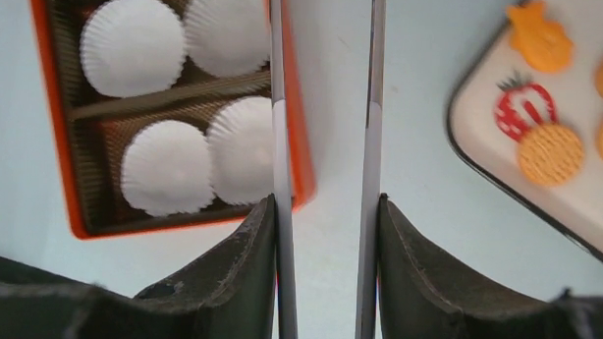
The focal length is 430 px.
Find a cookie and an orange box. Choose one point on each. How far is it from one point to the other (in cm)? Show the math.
Cookie: at (551, 147), depth ≈ 32.4 cm
Orange box: at (36, 2), depth ≈ 34.3 cm
Gap in the image plane ≈ 42.8 cm
Depth gap = 34.3 - 32.4 = 1.9 cm
Straight-line distance = √(gap in the image plane² + depth gap²) = √(42.8² + 1.9²) = 42.8 cm
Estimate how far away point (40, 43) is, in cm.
34.4
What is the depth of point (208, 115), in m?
0.370
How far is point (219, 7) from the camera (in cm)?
35.9
